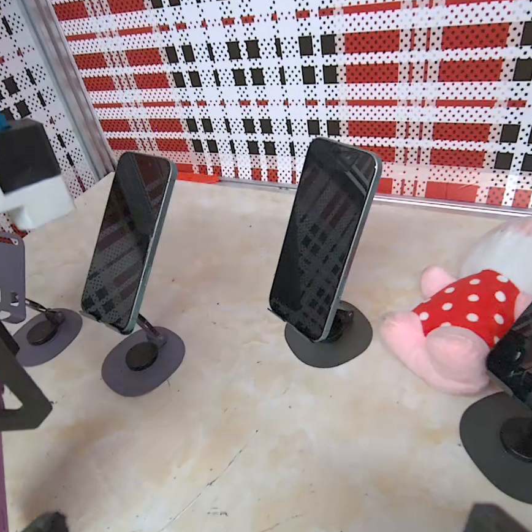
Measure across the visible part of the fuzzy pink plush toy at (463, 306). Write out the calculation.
Actual size ≈ 15.4 cm
Edge pixels: (418, 375), (522, 219)
Size in pixels = √((522 - 418)² + (375 - 219)²) = 187 px
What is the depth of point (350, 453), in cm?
32.1
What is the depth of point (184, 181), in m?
0.702
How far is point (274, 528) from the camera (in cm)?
29.3
